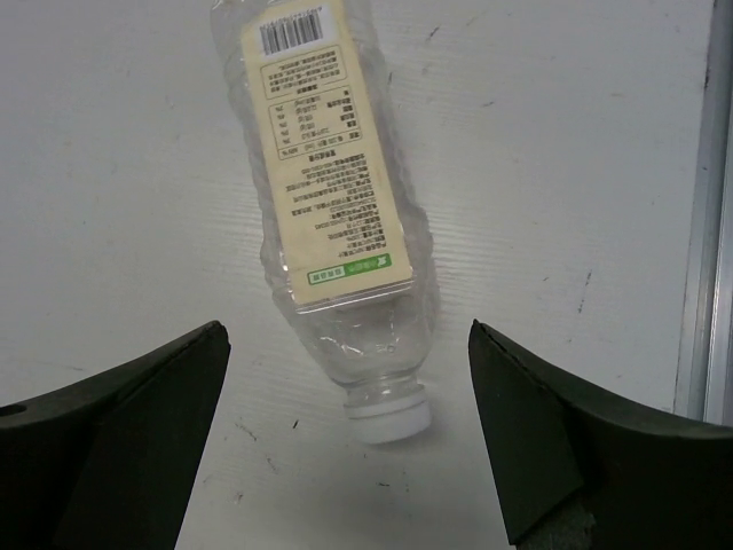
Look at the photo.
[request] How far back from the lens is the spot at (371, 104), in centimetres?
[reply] 19.4
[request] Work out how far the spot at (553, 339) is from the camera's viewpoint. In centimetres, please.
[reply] 25.0
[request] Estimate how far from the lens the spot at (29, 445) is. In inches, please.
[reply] 2.5
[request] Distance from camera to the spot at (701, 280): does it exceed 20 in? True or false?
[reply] False
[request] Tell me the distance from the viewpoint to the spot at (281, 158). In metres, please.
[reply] 0.194
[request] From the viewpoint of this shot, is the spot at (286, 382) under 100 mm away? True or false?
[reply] False
